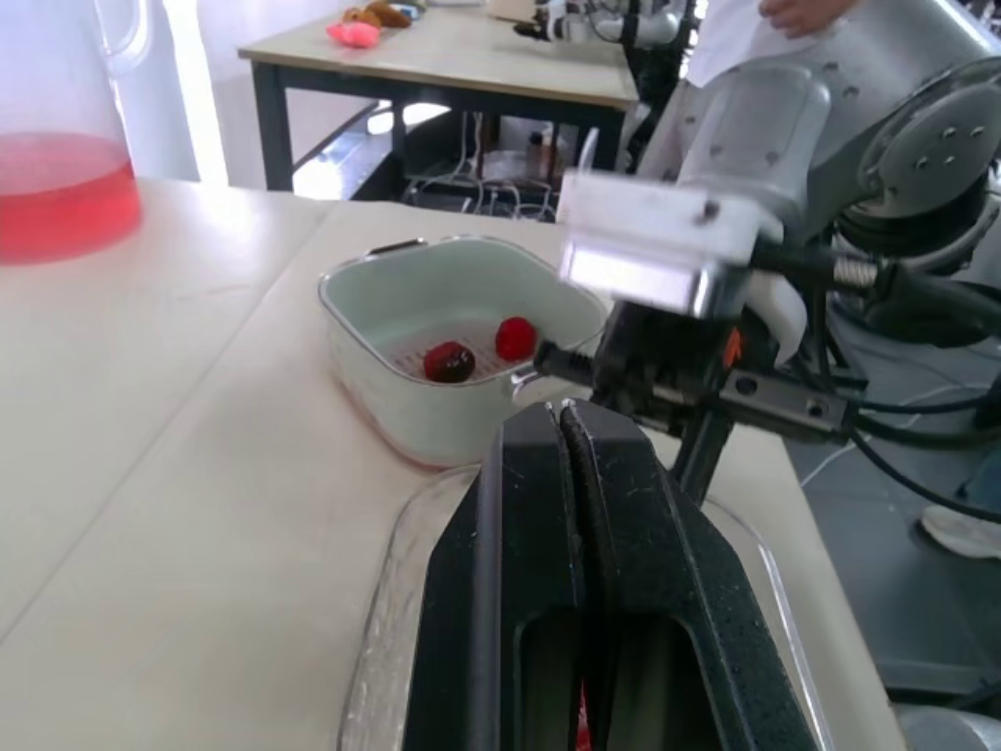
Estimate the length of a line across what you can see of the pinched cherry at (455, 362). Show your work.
Actual span ≈ 3.2 cm
Opposite edges: (424, 362), (474, 362)
Span in pixels = 474 - 424 = 50 px
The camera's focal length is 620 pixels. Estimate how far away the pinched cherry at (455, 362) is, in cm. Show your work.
Depth = focal length · actual span / span in pixels = 620 · 3.2 / 50 = 39.7 cm
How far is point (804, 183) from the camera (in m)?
0.189
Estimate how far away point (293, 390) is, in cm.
40.4
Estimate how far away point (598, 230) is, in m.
0.163
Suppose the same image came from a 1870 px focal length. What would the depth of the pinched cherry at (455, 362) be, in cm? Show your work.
Depth = focal length · actual span / span in pixels = 1870 · 3.2 / 50 = 119.7 cm
